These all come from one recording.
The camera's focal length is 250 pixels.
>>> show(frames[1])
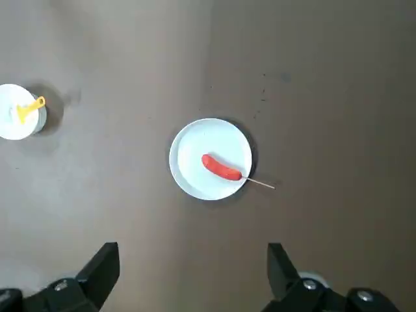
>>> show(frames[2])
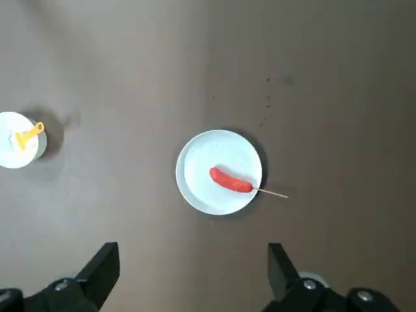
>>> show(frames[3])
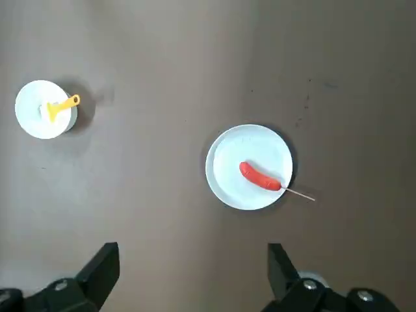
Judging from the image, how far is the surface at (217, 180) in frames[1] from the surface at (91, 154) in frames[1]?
0.301 meters
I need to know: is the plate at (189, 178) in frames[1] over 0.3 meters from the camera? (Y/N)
Y
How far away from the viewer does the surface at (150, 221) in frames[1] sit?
0.600 meters
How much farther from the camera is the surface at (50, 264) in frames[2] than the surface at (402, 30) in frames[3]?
0.085 meters
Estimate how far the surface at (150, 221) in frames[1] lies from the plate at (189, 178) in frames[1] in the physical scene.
0.142 meters
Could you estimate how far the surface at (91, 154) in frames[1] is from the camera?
0.586 meters
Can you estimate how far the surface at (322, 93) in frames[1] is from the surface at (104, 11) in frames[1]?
0.514 meters
